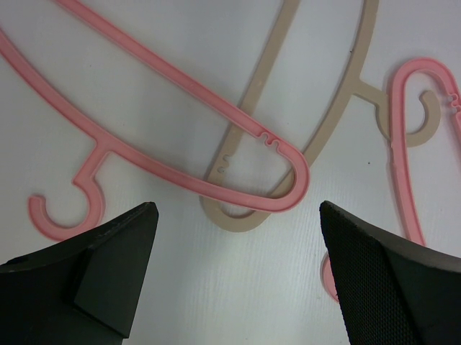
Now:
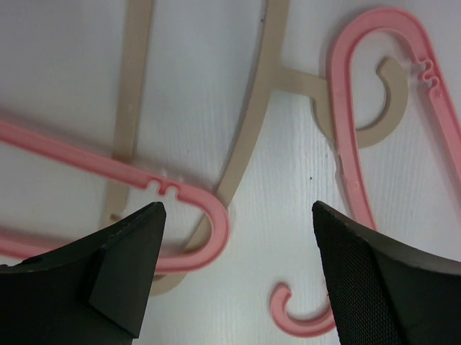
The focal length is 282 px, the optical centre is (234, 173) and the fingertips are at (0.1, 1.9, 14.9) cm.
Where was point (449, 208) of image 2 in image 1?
out of view
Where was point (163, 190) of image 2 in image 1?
[270, 142]
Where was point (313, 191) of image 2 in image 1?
[369, 172]
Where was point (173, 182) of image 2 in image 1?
[278, 138]
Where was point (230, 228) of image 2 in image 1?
[306, 187]
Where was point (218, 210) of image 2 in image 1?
[302, 169]
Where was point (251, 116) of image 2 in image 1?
[336, 108]
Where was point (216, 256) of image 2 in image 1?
[294, 205]
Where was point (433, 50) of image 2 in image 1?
[457, 88]
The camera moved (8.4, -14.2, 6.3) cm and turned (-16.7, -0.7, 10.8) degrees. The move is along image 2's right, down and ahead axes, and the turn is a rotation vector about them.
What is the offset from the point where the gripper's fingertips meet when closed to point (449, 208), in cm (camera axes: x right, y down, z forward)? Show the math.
Same point in image 1: out of view, so can't triangulate
Depth ~ 26.7 cm
Right of the camera ~ 20.7 cm
Down from the camera ~ 3.4 cm
Offset = (right, down, depth) - fingertips = (20.7, 3.4, 26.7) - (0.1, 1.9, 14.9) = (20.6, 1.5, 11.8) cm
If I closed now, would that point be between the fingertips? no
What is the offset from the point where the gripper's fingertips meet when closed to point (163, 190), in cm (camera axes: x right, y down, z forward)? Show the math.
Same point in image 1: (270, 142)
Lens distortion: small
Corrected for the turn = (270, 142) rotated by (16.7, 0.7, -10.8) degrees = (261, 46)
Parallax in y = 46 - 190 = -144 px
Pixels from centre = 46 - 173 = -127 px
Depth = (focal length * move down - pixels from centre * move ahead) / parallax = (282 * (-14.2) - (-127) * 6.3) / (-144) = (-4004.4 - (-800.1)) / (-144) = -3204.3 / (-144) = 22.3 cm
Right of the camera = (x - centre x) * depth / focal length = (163 - 234) * 22.3 / 282 = -5.6 cm
Down from the camera = (y - centre y) * depth / focal length = (190 - 173) * 22.3 / 282 = 1.3 cm
Offset = (right, down, depth) - fingertips = (-5.6, 1.3, 22.3) - (0.1, 1.9, 14.9) = (-5.7, -0.6, 7.4) cm
If I closed now, would that point be between the fingertips? no
